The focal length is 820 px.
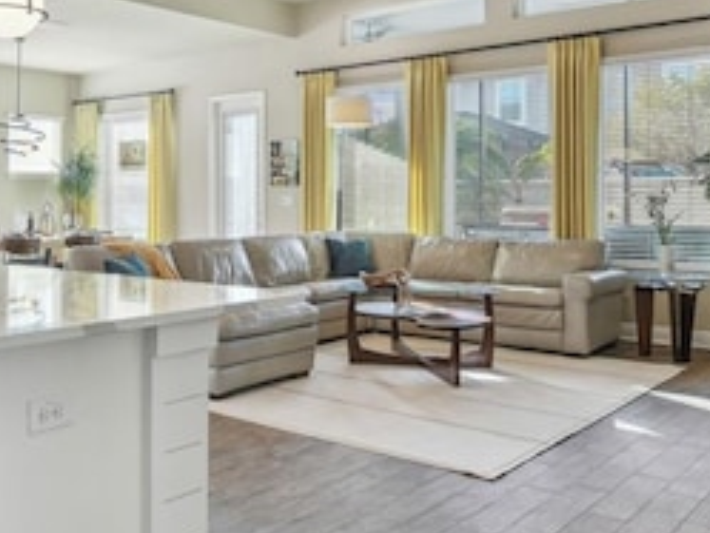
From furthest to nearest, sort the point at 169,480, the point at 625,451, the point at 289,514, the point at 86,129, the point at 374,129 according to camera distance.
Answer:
the point at 86,129 > the point at 374,129 > the point at 625,451 > the point at 289,514 > the point at 169,480

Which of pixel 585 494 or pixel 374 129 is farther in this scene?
pixel 374 129

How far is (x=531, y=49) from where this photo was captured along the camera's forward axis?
768cm

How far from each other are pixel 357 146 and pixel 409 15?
1.48 metres

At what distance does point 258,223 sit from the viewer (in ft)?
32.1

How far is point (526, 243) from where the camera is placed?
7.37 metres

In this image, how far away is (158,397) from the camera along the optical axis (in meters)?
2.16

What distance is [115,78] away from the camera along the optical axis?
35.9 feet

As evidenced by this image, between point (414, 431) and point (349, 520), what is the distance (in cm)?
121

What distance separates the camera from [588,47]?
7.25 meters

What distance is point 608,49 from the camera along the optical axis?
24.0 ft

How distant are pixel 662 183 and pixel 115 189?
715 centimetres

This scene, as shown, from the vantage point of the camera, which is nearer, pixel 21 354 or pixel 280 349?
pixel 21 354

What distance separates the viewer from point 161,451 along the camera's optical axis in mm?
2175

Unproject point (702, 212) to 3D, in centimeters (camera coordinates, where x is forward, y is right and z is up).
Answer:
(717, 275, 48)

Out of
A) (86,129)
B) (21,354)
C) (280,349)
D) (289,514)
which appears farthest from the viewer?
(86,129)

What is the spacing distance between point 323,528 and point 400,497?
1.52ft

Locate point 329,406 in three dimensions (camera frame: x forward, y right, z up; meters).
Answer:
(4.88, -0.18, -0.80)

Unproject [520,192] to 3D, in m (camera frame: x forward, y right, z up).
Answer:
(8.00, 1.49, 0.73)

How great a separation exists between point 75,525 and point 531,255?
5671 millimetres

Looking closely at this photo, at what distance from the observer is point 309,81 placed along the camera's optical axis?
8.93 meters

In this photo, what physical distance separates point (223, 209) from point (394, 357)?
15.6 feet

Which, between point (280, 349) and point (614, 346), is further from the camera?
point (614, 346)
